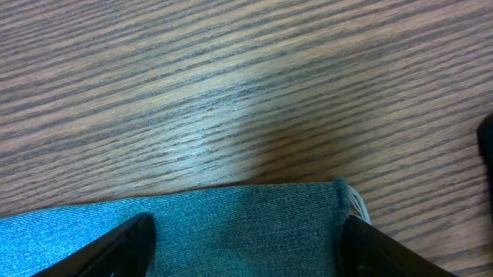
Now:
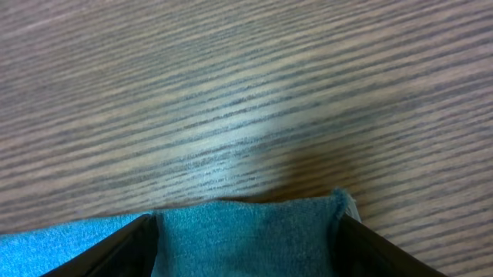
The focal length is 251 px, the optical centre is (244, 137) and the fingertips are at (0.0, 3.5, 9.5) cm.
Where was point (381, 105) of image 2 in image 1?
[348, 53]
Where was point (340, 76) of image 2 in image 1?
[307, 24]
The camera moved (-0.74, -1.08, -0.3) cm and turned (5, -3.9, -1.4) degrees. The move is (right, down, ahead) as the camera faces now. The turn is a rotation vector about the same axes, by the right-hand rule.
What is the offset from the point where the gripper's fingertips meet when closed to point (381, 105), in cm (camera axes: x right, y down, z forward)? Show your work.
Same point in image 1: (348, 53)
Lens distortion: small
With the camera's turn undone = (348, 53) rotated by (-5, 3.9, 1.4) degrees = (368, 77)
Shift in y = 77 − 105 = -28 px
Pixels from centre = 77 − 137 = -60 px
Depth = (focal length × move down − pixels from centre × move ahead) ÷ shift = (251 × (-1.08) − (-60) × (-0.3)) ÷ (-28) = (-271.08 − 18) ÷ (-28) = -289.08 ÷ (-28) = 10.3 cm
Right of the camera = (x − centre x) × depth ÷ focal length = (381 − 244) × 10.3 ÷ 251 = 5.6 cm
Down from the camera = (y − centre y) × depth ÷ focal length = (105 − 137) × 10.3 ÷ 251 = -1.3 cm
From the fingertips = (right, down, depth) − fingertips = (5.6, -1.3, 10.3) − (0.0, 3.5, 9.5) = (5.6, -4.8, 0.8) cm
Between the fingers? no
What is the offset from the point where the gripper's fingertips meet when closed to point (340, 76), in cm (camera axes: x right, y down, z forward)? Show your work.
Same point in image 1: (307, 24)
Lens distortion: small
With the camera's turn undone = (307, 24) rotated by (-5, 3.9, 1.4) degrees = (325, 49)
Shift in y = 49 − 76 = -27 px
Pixels from centre = 49 − 137 = -88 px
Depth = (focal length × move down − pixels from centre × move ahead) ÷ shift = (251 × (-1.08) − (-88) × (-0.3)) ÷ (-27) = (-271.08 − 26.4) ÷ (-27) = -297.48 ÷ (-27) = 11.0 cm
Right of the camera = (x − centre x) × depth ÷ focal length = (340 − 244) × 11.0 ÷ 251 = 4.2 cm
Down from the camera = (y − centre y) × depth ÷ focal length = (76 − 137) × 11.0 ÷ 251 = -2.7 cm
From the fingertips = (right, down, depth) − fingertips = (4.2, -2.7, 11.0) − (0.0, 3.5, 9.5) = (4.2, -6.2, 1.5) cm
Between the fingers? no
